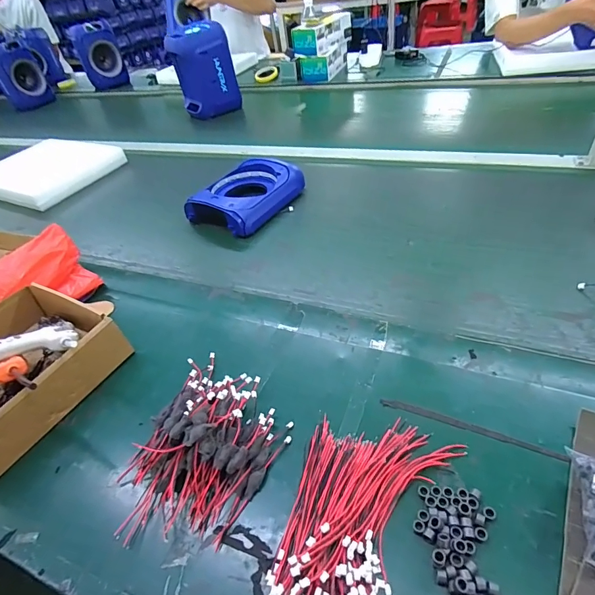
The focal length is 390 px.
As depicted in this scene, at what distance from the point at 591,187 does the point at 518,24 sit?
26.77 inches

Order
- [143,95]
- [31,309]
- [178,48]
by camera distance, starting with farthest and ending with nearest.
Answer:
1. [143,95]
2. [178,48]
3. [31,309]

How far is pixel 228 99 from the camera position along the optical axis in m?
1.19

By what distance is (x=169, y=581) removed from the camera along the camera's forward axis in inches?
13.20

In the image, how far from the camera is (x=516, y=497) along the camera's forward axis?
0.35m

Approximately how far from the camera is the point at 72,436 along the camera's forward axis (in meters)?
0.46

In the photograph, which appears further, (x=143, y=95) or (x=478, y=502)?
(x=143, y=95)

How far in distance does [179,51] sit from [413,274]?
0.98 meters

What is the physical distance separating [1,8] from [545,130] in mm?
2191

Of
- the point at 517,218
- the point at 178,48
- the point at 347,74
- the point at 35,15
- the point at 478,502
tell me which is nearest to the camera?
the point at 478,502

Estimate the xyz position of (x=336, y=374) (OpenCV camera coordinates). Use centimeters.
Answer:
(4.8, 9.5, 48.0)

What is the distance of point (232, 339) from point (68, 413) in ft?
0.73

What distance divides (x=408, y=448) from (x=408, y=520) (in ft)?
0.22

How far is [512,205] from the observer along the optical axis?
0.81 meters

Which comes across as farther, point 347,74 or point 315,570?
point 347,74

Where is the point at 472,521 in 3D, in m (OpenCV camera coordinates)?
(0.152, 0.195, 0.336)

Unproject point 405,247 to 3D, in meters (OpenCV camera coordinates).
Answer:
(0.182, -0.085, 0.655)

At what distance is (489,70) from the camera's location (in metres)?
1.21

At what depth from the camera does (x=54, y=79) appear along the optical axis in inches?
62.72

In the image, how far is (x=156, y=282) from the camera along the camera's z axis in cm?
66.9

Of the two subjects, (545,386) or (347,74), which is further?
(347,74)

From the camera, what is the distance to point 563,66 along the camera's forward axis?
103.6 cm

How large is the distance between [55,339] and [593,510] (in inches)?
23.30
